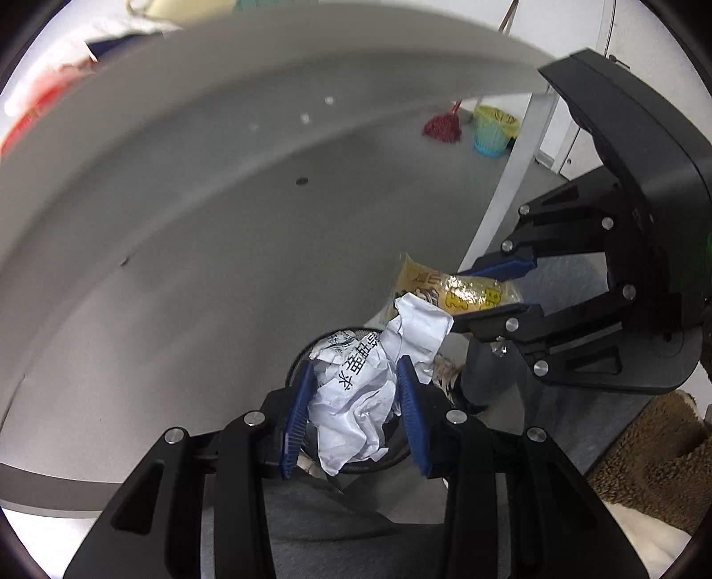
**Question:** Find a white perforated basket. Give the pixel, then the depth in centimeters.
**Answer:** Can't see any white perforated basket.

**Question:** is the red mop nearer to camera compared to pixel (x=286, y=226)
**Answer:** Nope.

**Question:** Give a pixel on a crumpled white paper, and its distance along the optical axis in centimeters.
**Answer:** (x=356, y=401), 11.2 cm

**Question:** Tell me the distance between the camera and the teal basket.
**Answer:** 120.1 cm.

